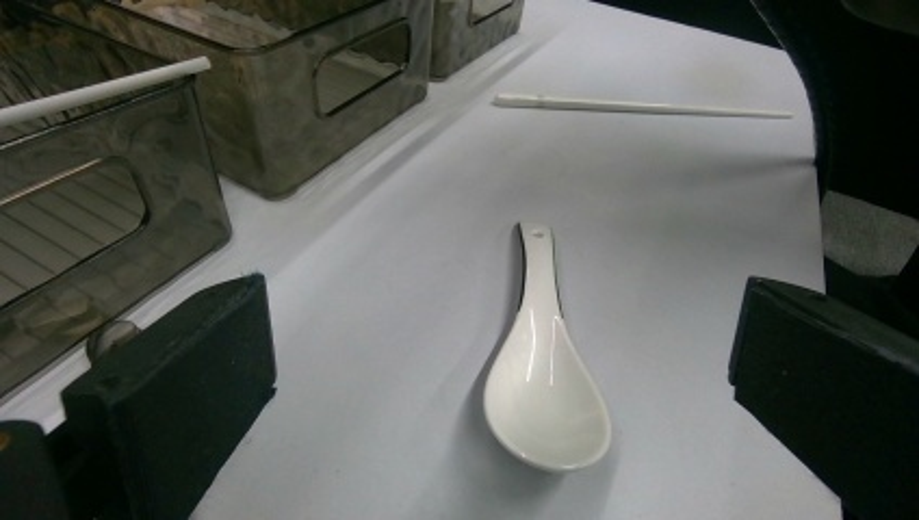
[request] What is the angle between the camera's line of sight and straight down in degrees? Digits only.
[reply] 44
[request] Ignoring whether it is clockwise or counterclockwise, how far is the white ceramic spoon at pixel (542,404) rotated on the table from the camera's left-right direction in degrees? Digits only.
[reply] 83
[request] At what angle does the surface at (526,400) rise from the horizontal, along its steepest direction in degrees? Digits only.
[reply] 15
